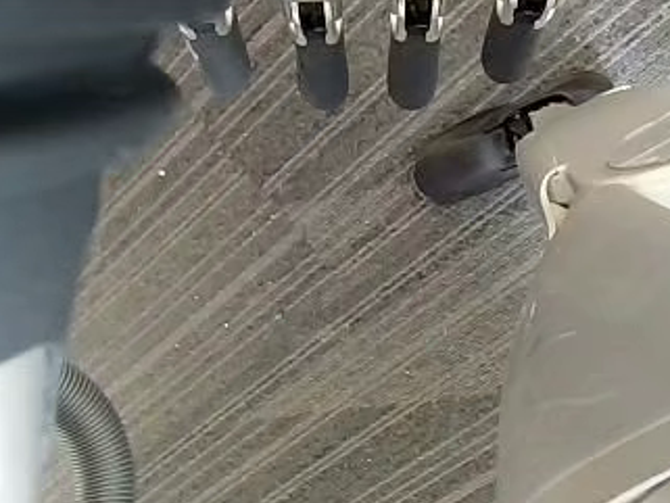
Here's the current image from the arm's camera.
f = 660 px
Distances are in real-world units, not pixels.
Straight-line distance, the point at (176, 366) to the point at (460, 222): 14.8 inches.
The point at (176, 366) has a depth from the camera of 31.1 inches.
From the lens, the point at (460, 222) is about 25.3 inches away.
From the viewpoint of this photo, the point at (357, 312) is 27.8 inches away.
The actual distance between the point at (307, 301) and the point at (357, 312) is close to 2.2 inches.
